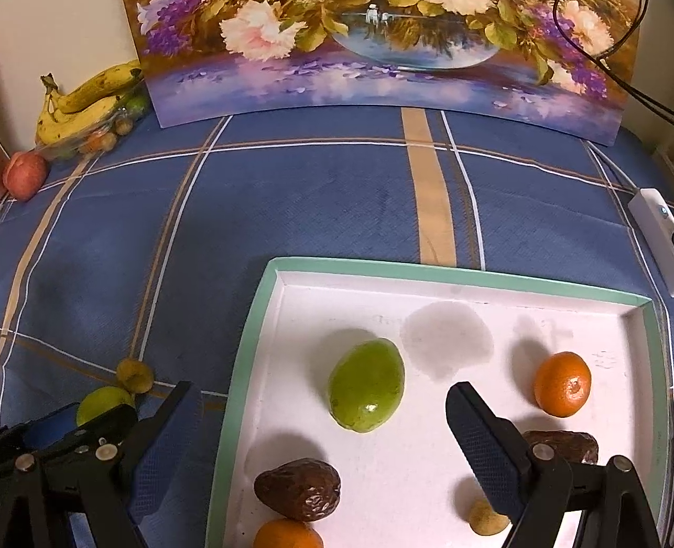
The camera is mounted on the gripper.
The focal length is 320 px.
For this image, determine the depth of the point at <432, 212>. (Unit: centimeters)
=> 22.9
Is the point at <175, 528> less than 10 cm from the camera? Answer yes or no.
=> No
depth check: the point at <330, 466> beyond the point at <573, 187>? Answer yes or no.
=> No
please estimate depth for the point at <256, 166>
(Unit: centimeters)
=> 27.2
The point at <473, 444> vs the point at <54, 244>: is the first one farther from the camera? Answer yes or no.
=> No
